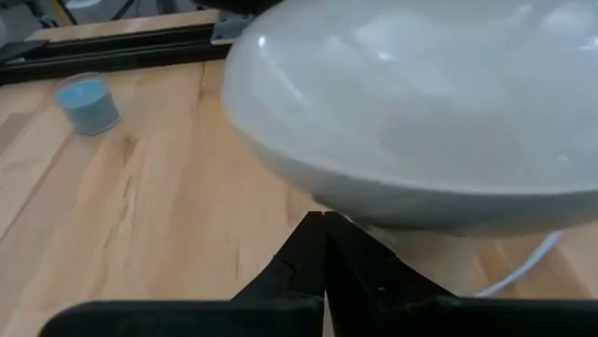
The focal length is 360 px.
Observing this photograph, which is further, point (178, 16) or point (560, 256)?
point (178, 16)

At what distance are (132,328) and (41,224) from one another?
0.308m

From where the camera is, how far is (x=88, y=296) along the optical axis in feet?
0.754

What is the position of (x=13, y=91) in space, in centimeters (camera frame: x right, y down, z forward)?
(-36.2, -9.8, 44.5)

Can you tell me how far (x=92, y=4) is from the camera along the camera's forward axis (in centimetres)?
218.7

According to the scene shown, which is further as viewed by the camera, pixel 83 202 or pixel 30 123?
pixel 30 123

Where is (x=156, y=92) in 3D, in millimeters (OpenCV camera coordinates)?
(-166, -88, 412)

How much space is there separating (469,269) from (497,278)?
0.017m

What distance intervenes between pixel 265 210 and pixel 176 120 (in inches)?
6.36

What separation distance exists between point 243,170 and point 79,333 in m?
0.271

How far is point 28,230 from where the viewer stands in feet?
0.903

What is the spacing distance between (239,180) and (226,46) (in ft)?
0.745

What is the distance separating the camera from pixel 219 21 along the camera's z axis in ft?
1.605

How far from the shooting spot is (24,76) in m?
0.454

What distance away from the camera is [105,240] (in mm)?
263

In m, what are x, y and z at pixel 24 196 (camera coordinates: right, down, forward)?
(-0.237, 0.024, 0.304)

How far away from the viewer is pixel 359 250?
7.8 centimetres

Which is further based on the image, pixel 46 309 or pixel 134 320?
pixel 46 309

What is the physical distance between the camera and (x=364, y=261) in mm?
72

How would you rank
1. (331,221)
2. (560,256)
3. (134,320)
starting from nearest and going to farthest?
(134,320), (331,221), (560,256)

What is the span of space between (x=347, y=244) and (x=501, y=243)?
0.198 metres

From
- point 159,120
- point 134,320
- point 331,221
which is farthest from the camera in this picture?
point 159,120

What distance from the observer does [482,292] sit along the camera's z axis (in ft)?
0.694
